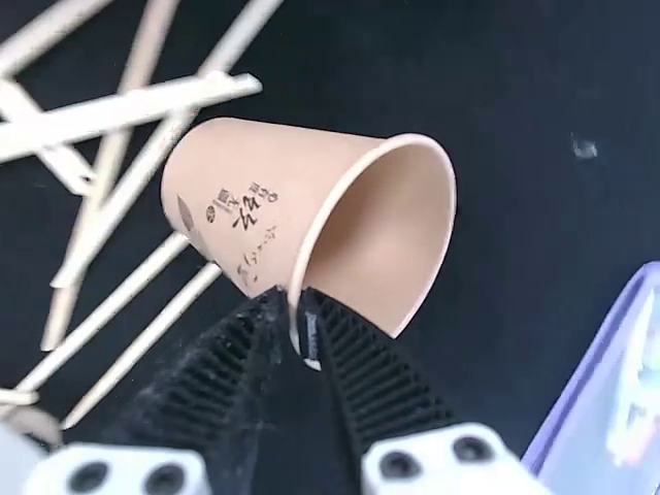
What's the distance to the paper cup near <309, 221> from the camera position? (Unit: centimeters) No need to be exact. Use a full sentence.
Relative to the camera, the paper cup near <309, 221> sits at a depth of 13 centimeters.
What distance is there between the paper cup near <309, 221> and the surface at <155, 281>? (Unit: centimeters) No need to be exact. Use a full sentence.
A straight line from the paper cup near <309, 221> to the surface at <155, 281> would be 13 centimeters long.
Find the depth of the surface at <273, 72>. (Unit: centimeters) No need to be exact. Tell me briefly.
The surface at <273, 72> sits 23 centimeters from the camera.
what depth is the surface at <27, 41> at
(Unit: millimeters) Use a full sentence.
Seen from the camera, the surface at <27, 41> lies at a depth of 193 millimeters.
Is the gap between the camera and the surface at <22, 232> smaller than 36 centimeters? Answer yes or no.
Yes
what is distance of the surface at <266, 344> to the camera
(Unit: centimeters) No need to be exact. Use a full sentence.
Measured from the camera, the surface at <266, 344> is 11 centimeters away.
